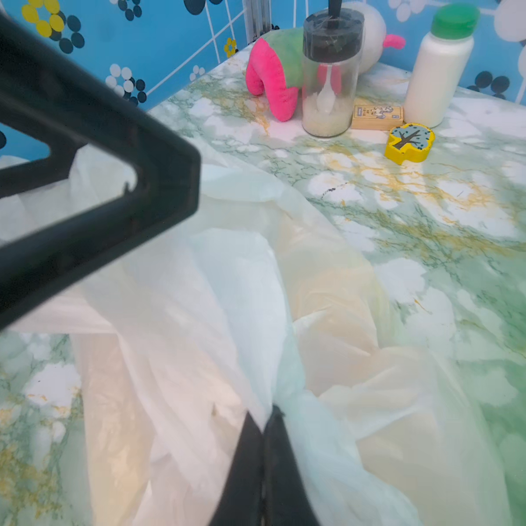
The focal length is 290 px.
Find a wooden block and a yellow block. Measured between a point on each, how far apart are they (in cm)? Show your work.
Wooden block: pixel (371, 117), depth ~ 36.9 cm
Yellow block: pixel (412, 137), depth ~ 34.1 cm
Gap across the image ~ 5.0 cm
Depth gap = 36.9 - 34.1 = 2.8 cm
Straight-line distance = sqrt(gap across the image**2 + depth gap**2) = sqrt(5.0**2 + 2.8**2) = 5.7 cm
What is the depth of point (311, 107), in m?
0.35
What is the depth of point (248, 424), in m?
0.08
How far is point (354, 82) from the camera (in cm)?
33.7
